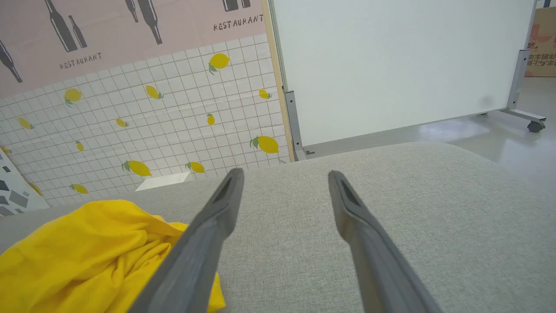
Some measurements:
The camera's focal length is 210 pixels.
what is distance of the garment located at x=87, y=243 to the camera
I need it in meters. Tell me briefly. In this image, the depth of the garment located at x=87, y=243 is roughly 0.193 meters.
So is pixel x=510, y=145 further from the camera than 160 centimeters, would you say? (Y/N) N
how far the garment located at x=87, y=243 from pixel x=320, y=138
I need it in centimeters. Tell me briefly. Taking depth into account, the garment located at x=87, y=243 and pixel x=320, y=138 are 99.2 centimeters apart.
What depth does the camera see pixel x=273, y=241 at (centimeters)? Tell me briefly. Pixel x=273, y=241 lies at roughly 24.2 centimeters from the camera.
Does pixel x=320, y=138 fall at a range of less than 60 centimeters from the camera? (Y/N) N
